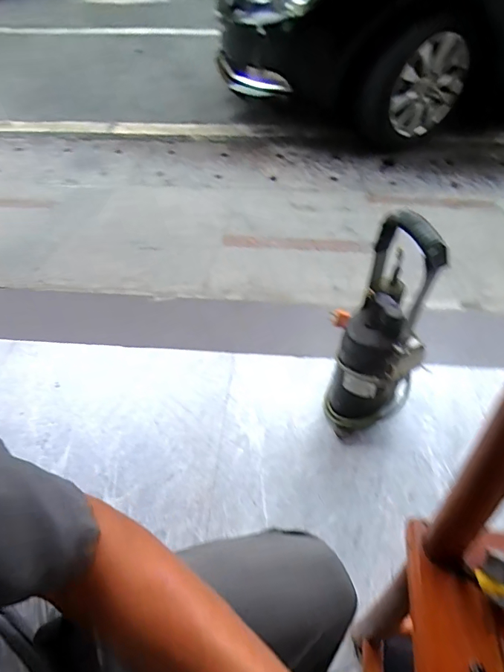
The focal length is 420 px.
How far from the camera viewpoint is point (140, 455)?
0.892 m

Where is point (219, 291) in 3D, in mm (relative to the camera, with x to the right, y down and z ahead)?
(-97, -132, 1249)

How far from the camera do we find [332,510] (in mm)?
817

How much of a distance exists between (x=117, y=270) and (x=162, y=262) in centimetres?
17.4

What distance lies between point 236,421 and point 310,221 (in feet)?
3.382

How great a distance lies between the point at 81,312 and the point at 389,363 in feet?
3.051

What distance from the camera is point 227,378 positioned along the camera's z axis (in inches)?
40.11

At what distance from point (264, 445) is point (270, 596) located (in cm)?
44.3

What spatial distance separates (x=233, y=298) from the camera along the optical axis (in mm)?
1242

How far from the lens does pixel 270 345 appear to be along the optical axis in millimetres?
1282

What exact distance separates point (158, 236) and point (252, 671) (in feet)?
4.692

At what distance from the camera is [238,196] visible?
1.804m

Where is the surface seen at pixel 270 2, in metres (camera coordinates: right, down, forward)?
(0.079, -1.391, 1.744)

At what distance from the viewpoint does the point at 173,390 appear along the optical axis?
0.994 m

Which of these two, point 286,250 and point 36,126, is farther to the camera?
point 36,126

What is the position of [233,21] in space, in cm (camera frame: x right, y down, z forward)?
(-7.7, -132.8, 176.8)

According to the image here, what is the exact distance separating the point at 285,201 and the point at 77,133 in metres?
1.236

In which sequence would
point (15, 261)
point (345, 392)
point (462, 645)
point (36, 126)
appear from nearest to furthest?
point (462, 645) < point (345, 392) < point (15, 261) < point (36, 126)

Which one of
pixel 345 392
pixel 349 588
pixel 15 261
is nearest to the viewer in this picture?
pixel 349 588

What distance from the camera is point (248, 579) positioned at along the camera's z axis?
1.548 feet

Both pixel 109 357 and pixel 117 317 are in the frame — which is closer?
pixel 109 357

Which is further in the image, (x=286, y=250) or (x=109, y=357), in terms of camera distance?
(x=286, y=250)

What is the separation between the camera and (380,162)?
2046 millimetres
